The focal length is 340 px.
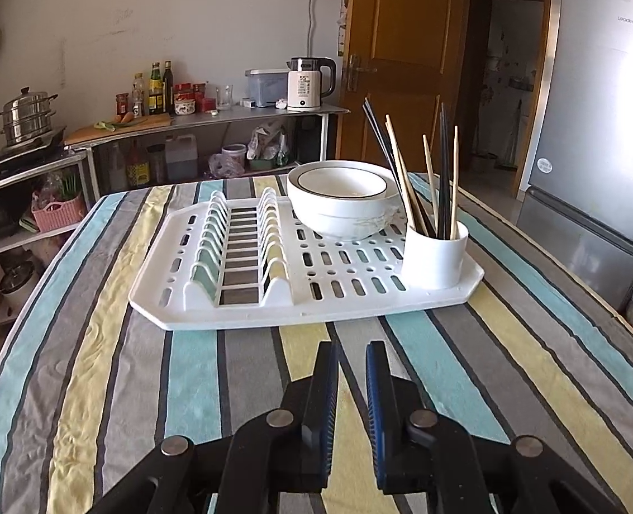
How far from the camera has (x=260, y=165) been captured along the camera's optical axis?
1713mm

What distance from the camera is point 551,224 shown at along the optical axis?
3.068 ft

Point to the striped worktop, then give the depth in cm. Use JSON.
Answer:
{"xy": [499, 363], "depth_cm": 27.5}

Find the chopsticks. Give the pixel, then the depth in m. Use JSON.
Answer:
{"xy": [443, 173], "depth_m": 0.378}

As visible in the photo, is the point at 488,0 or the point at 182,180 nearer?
the point at 182,180

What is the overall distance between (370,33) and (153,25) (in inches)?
41.59

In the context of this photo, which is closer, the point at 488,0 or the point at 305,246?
the point at 305,246

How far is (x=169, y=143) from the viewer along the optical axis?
1458 mm

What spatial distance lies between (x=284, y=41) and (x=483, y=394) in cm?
185.7

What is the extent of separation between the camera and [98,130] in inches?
43.11

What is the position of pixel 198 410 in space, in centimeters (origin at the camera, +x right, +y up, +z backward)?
(-9.3, -11.6, -23.4)

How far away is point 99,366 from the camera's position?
0.853 ft

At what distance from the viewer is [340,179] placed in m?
0.487

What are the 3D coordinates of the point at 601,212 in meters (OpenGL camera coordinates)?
(0.840, 0.141, -0.754)

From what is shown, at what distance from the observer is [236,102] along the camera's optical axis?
1622mm

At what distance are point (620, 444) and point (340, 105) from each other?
1.633m

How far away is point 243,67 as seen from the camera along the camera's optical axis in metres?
1.549

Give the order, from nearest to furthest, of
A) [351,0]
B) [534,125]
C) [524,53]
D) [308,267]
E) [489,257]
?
[308,267]
[489,257]
[351,0]
[534,125]
[524,53]

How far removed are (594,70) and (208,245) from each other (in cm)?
110.0
